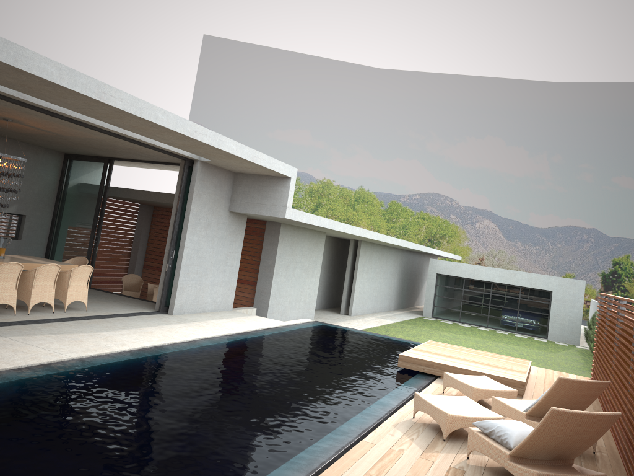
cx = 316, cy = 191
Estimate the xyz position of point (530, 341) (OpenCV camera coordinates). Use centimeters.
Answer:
(864, 606, 2216)

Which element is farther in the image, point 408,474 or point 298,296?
point 298,296

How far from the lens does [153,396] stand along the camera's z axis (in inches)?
230

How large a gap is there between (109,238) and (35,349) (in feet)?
32.5

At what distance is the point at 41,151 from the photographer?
44.7 feet

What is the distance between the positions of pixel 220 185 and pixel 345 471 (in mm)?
8587

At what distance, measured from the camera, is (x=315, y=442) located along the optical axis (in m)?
5.17

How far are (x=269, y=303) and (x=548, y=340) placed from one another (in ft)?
48.3

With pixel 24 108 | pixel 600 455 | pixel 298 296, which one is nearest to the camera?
pixel 600 455

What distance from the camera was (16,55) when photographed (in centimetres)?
599

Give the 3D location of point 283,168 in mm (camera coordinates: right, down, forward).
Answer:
(-722, -517, 11920)

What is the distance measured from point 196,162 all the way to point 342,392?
623cm

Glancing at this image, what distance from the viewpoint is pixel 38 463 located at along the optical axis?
3915mm

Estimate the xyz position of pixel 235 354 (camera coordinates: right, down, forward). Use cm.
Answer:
(-127, 252, 851)

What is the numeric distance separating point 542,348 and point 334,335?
1204cm

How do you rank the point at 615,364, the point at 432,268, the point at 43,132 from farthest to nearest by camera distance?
the point at 432,268 > the point at 43,132 > the point at 615,364

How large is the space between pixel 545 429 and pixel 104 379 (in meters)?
4.58

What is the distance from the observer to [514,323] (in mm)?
24674

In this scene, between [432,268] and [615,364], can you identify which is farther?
[432,268]

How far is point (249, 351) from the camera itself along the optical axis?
29.0ft

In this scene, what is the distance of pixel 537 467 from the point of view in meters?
4.68

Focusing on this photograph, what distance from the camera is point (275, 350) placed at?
365 inches

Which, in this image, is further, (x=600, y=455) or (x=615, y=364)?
(x=615, y=364)
